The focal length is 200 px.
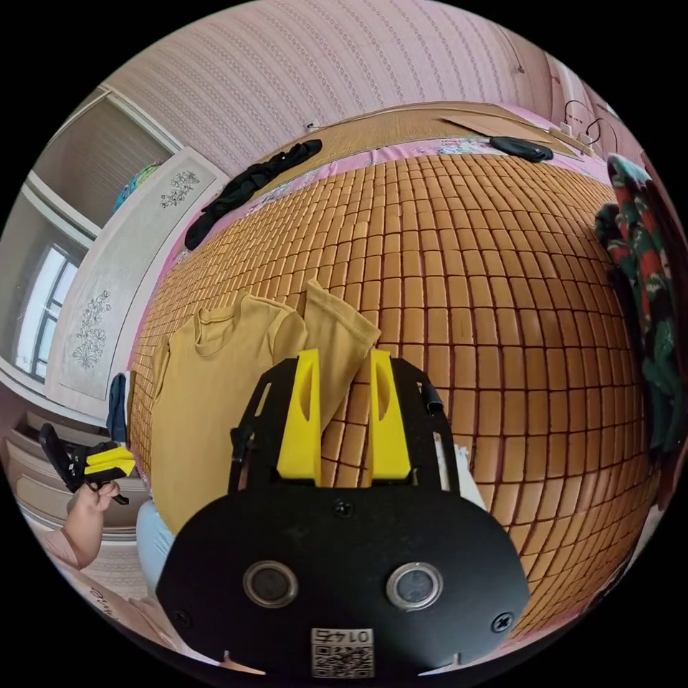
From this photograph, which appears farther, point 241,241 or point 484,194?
point 241,241

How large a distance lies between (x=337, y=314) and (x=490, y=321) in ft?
0.491

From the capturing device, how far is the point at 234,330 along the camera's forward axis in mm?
289

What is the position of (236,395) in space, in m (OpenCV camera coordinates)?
(-0.144, 0.058, 0.245)

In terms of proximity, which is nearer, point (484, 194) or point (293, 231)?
point (484, 194)

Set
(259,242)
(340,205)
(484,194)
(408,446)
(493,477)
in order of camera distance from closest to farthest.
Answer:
(408,446), (493,477), (484,194), (340,205), (259,242)

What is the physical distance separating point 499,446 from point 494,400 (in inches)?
1.45

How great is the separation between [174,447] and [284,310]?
335 millimetres

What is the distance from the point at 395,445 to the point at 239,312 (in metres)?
0.315

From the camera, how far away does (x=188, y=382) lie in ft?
1.011

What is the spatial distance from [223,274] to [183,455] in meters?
0.374

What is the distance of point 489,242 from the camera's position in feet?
0.559

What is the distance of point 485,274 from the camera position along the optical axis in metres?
0.163

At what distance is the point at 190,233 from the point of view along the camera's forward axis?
0.620 meters

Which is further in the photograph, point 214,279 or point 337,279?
point 214,279

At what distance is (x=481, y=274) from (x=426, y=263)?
0.060 meters

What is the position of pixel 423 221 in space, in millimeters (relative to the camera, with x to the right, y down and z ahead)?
(101, -165, 212)

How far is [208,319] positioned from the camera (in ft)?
1.115

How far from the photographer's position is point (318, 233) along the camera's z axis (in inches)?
11.07

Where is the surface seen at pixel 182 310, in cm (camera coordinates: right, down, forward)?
(-42.7, -10.9, 42.4)

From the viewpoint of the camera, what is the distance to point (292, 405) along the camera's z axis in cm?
8.0

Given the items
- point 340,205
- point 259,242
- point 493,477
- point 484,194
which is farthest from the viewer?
point 259,242

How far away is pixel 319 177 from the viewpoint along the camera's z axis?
374 millimetres
